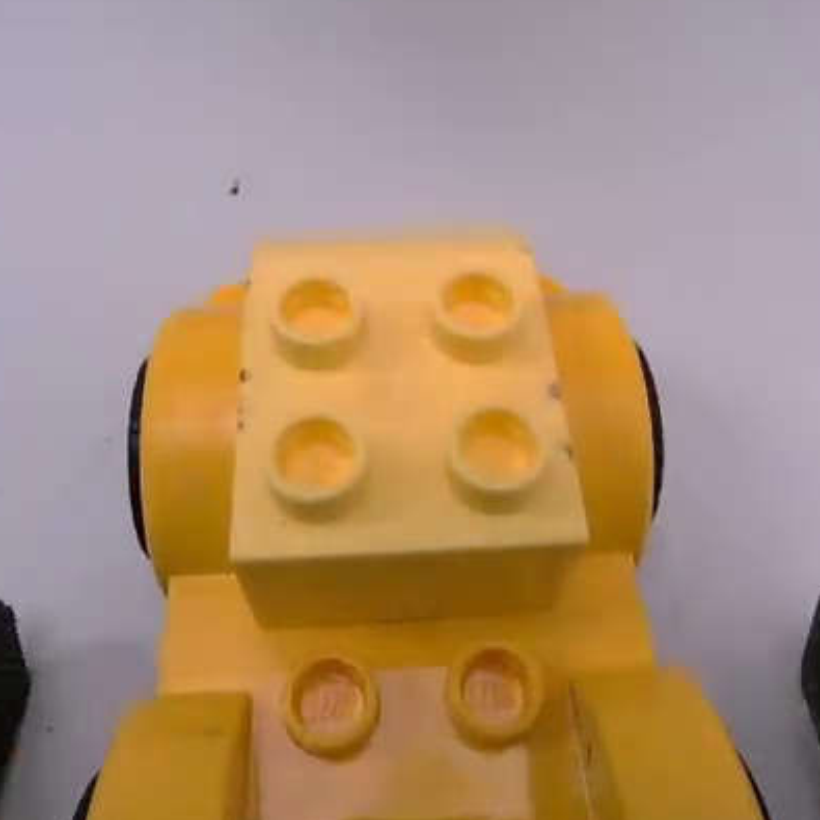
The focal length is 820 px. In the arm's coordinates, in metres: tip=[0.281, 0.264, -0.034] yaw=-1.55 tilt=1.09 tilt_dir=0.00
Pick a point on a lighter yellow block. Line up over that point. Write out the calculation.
Lighter yellow block: pixel (403, 353)
Going straight down, the gripper lands at: (411, 642)
Offset right in the image ≈ -0.002 m
Offset up in the image ≈ 0.018 m
Image right, in the arm's axes = (cos(yaw), sin(yaw)) = (cos(-1.55), sin(-1.55)) = (0.021, -1.000)
Image up, in the arm's axes = (-sin(yaw), cos(yaw)) = (1.000, 0.021)
Move = offset right · image right + offset up · image up = -0.002 · (0.021, -1.000) + 0.018 · (1.000, 0.021) = (0.018, 0.002) m
Target = tip + move = (0.281, 0.264) + (0.018, 0.002) = (0.299, 0.266) m
Distance to move = √(0.018² + 0.002²) = 0.018 m
Lined up to begin with (within 0.02 m)? 0.018 < 0.02, so yes
